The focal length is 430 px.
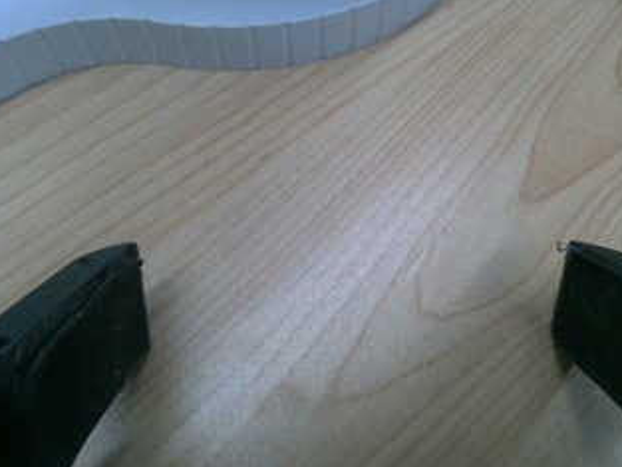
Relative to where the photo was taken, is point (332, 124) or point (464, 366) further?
point (332, 124)

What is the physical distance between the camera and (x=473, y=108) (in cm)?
12.6

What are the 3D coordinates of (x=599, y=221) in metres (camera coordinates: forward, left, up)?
(0.110, -0.073, 0.003)

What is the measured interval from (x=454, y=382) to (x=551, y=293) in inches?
1.28

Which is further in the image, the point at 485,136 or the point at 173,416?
the point at 485,136

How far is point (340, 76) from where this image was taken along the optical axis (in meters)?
0.131

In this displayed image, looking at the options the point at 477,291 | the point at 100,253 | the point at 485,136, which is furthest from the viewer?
the point at 485,136

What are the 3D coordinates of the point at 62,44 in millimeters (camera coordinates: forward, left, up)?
(124, 73, 55)

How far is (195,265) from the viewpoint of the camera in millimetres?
103

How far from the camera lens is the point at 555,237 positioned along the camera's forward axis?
0.108 metres

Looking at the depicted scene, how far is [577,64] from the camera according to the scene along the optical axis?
13.5 cm

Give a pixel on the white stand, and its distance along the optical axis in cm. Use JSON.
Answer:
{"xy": [181, 42], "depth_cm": 12.5}

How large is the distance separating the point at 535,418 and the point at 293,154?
84 millimetres

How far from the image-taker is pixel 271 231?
0.352 ft

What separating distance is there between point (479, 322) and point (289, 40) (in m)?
0.093

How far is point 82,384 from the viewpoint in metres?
0.065

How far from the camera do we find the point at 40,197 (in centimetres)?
11.1

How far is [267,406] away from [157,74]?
10.2cm
